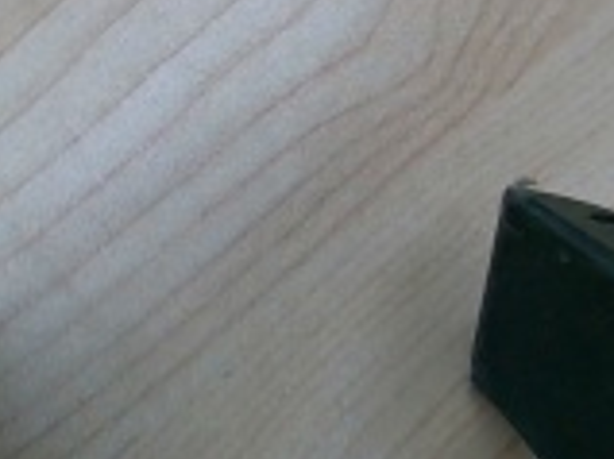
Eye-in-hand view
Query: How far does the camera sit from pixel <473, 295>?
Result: 125 millimeters
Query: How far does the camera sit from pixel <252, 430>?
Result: 115 millimeters
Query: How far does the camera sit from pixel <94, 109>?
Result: 130 millimeters
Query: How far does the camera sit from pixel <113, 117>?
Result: 130 millimeters
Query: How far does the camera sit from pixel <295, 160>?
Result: 130 millimeters
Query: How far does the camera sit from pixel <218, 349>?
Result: 118 millimeters
